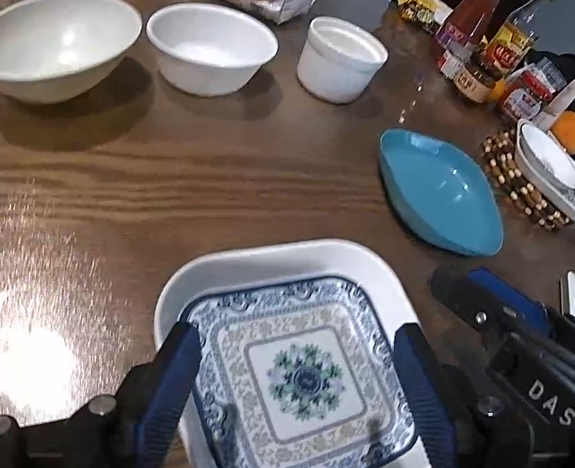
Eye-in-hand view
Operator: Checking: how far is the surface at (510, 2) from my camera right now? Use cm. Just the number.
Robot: 237.4
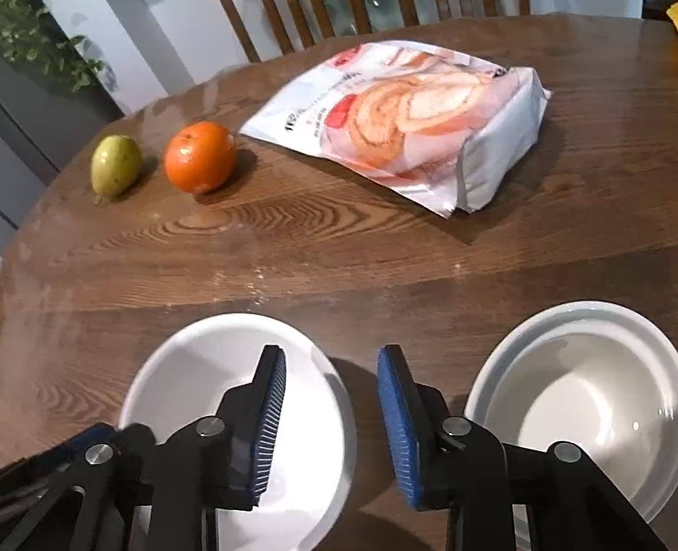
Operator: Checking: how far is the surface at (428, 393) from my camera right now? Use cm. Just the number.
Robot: 9.6
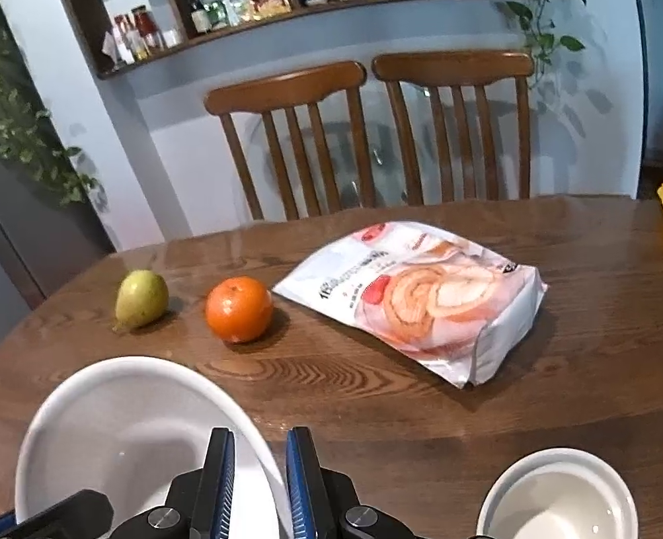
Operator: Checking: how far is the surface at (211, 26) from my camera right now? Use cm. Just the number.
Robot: 96.7
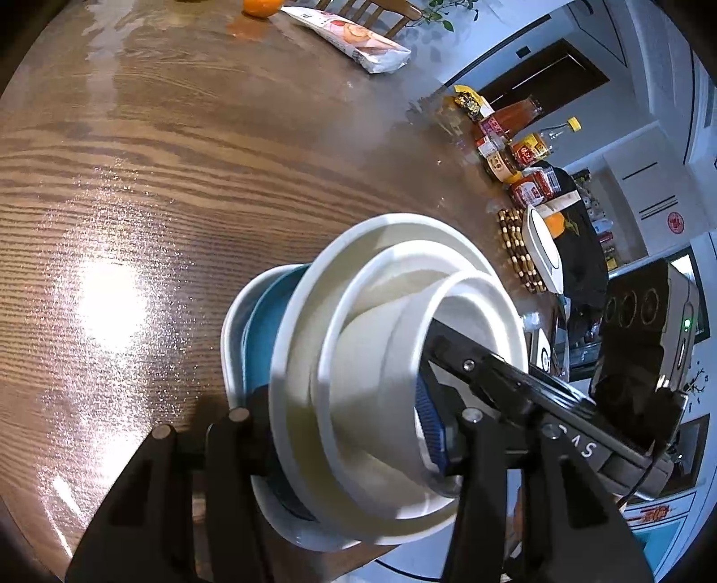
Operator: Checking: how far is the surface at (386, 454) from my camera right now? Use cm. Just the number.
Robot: 7.9
